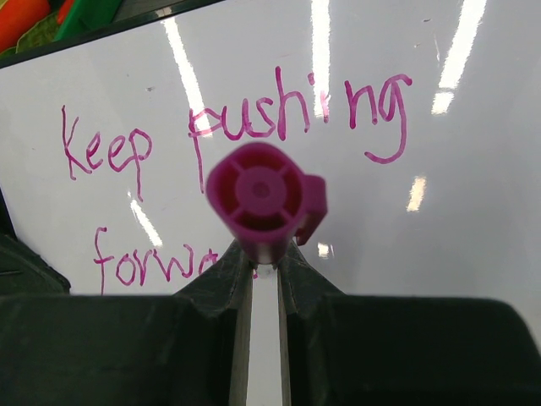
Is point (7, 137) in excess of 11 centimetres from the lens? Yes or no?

Yes.

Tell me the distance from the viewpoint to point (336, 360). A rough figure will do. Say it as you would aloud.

Three centimetres.

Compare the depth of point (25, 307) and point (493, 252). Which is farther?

Point (493, 252).

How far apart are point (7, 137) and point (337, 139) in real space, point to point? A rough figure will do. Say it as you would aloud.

Twenty-three centimetres.

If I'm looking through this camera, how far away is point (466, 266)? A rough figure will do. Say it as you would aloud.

Sixteen centimetres.

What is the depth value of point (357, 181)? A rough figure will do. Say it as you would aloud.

Seventeen centimetres.

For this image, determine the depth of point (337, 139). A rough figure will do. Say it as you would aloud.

Seventeen centimetres.

